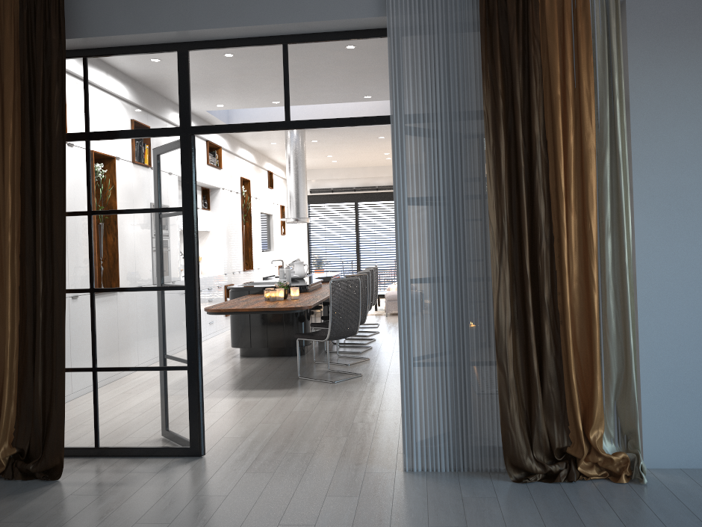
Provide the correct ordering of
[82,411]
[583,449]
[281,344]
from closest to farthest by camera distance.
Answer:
1. [583,449]
2. [82,411]
3. [281,344]

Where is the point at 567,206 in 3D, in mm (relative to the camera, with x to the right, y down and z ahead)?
(1232, -323, 3759)

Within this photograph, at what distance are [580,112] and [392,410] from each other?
2802 mm

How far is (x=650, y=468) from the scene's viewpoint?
3850 millimetres

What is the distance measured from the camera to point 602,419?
3.71m

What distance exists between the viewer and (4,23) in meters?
4.10

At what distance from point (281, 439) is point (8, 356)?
1845 mm

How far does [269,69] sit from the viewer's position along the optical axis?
13.9ft

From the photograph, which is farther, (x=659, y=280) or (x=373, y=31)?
(x=373, y=31)

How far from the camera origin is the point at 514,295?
377 cm

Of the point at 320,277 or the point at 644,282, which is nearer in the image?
the point at 644,282

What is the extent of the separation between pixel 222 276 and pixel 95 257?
659 cm

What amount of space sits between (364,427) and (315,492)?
1313mm

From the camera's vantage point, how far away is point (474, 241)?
3878mm

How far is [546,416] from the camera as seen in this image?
3.77m

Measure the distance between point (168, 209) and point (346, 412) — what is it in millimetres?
2206

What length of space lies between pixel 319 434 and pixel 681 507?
236 centimetres

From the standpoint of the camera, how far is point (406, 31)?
3.89m

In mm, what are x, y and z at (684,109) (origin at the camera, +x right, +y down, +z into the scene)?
(1909, -881, 3774)

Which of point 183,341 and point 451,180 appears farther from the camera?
point 183,341

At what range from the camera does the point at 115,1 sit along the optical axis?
4.09 meters

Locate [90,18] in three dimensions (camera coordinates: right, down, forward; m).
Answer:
(-1.64, -1.54, 4.11)

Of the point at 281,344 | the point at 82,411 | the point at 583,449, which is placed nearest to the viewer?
the point at 583,449
